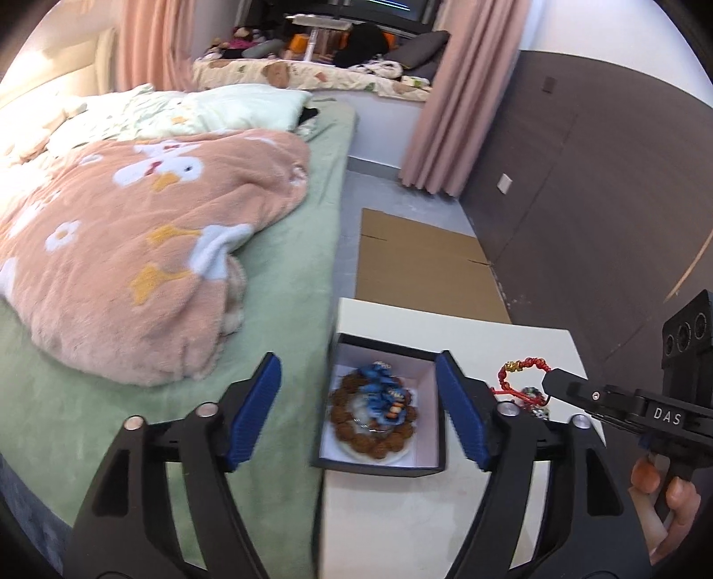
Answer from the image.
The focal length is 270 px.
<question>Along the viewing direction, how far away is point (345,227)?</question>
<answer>1253 mm.</answer>
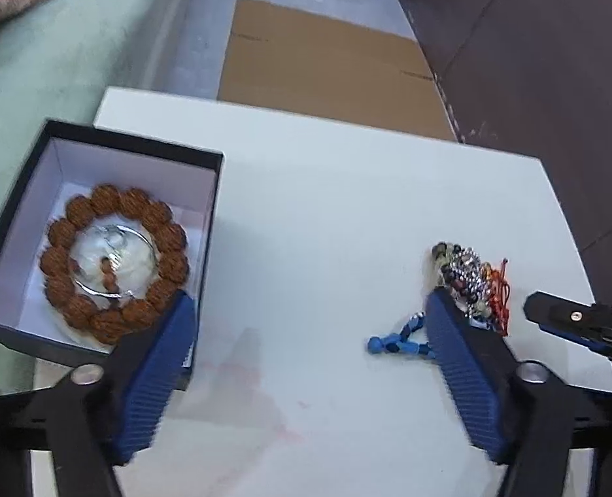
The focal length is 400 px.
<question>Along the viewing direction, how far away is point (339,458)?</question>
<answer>208 mm.</answer>
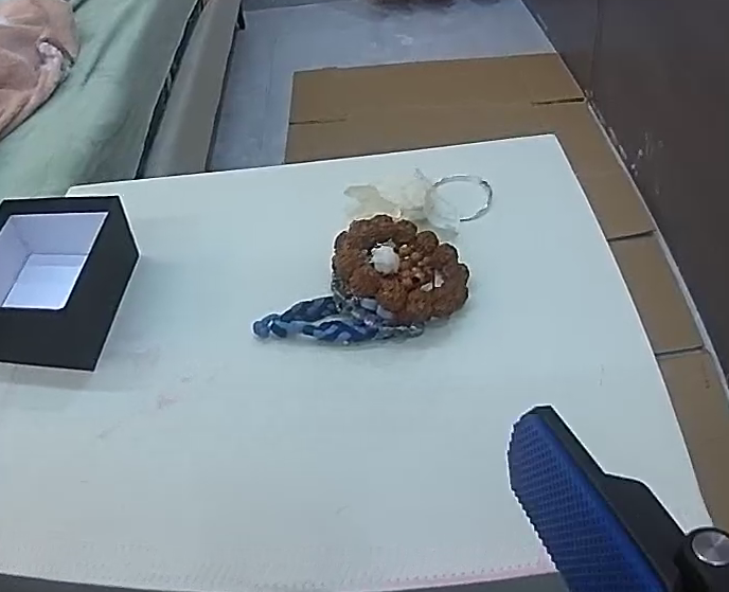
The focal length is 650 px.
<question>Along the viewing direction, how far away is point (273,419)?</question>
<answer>385 mm.</answer>
